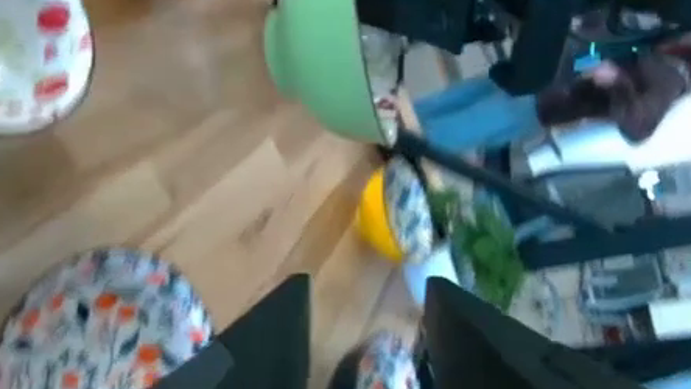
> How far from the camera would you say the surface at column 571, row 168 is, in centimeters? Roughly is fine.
302 cm
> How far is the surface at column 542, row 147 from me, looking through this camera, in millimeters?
3317 mm
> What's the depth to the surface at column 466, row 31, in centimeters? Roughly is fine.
31 cm
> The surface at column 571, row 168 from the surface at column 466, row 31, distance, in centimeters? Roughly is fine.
299 cm
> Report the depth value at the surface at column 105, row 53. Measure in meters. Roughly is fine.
0.33 m
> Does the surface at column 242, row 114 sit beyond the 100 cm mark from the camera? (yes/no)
no
